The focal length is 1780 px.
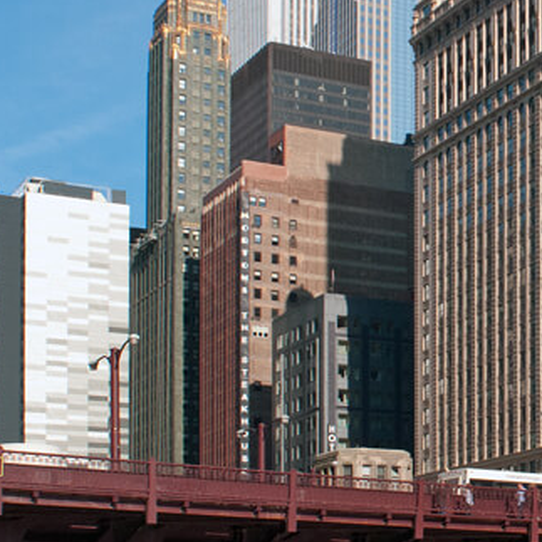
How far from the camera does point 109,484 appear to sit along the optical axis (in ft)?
231

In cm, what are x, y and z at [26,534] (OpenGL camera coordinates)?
(-1038, -1117, -7593)

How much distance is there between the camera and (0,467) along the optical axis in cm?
6799

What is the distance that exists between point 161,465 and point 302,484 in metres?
6.58

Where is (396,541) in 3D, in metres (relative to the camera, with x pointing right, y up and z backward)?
(5.55, -11.91, -78.31)

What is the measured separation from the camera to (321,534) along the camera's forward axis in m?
77.4

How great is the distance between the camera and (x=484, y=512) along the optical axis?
7746 cm

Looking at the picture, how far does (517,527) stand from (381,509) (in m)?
7.02

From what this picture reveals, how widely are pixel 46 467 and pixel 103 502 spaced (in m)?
2.63

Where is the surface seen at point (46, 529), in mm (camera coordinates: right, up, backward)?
(-9177, -10559, -73129)

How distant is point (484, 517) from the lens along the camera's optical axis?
7715cm

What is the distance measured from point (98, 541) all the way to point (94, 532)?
6.08 feet

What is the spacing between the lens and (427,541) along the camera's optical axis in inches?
3098

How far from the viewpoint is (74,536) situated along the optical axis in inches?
3116

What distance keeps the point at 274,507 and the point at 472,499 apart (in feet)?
31.4

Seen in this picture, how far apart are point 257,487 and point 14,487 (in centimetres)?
1014

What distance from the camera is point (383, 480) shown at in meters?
79.3

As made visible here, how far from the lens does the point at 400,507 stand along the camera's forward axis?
248 ft
